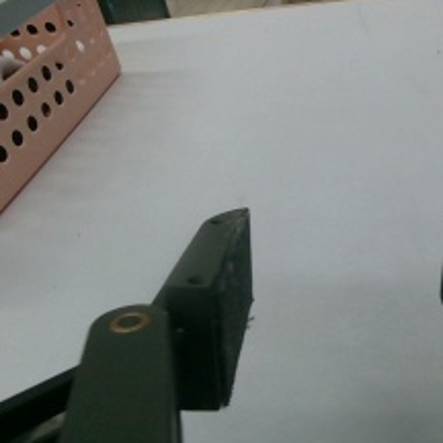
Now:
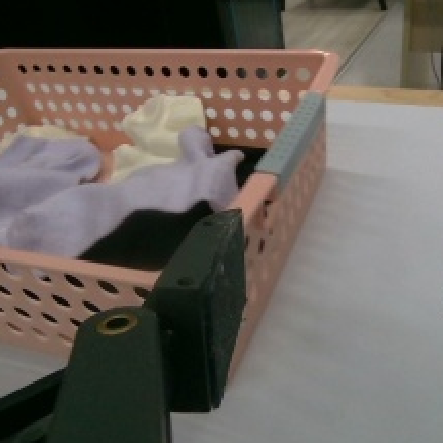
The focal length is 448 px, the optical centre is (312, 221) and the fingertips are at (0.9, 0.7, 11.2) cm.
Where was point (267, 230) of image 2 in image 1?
[4, 96]
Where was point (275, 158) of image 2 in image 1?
out of view
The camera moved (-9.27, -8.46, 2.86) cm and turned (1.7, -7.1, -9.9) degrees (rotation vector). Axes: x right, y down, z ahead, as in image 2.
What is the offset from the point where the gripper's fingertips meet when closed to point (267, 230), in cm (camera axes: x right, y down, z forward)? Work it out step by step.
Match in image 1: (4, 96)
Lens distortion: small
Corrected for the turn = (4, 96) rotated by (-1.7, 7.1, 9.9) degrees = (104, 76)
Shift in x = 104 - 267 = -163 px
Pixels from centre = 104 - 312 = -208 px
Depth = (focal length * move right - pixels from centre * move ahead) / shift = (448 * (-9.27) - (-208) * 2.86) / (-163) = (-4152.96 - (-594.88)) / (-163) = -3558.08 / (-163) = 21.8 cm
Right of the camera = (x - centre x) * depth / focal length = (267 - 312) * 21.8 / 448 = -2.2 cm
Down from the camera = (y - centre y) * depth / focal length = (230 - 221) * 21.8 / 448 = 0.4 cm
Offset = (right, down, depth) - fingertips = (-2.2, 0.4, 21.8) - (0.9, 0.7, 11.2) = (-3.1, -0.3, 10.6) cm
Between the fingers? no
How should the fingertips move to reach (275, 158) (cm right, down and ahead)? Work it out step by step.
Match in image 1: out of view, so can't triangulate
Estimated depth: about 19.0 cm
Right of the camera = (x - centre x) * depth / focal length = (275 - 312) * 19.0 / 448 = -1.6 cm
Down from the camera = (y - centre y) * depth / focal length = (158 - 221) * 19.0 / 448 = -2.7 cm
Offset = (right, down, depth) - fingertips = (-1.6, -2.7, 19.0) - (0.9, 0.7, 11.2) = (-2.5, -3.4, 7.8) cm
Between the fingers? no
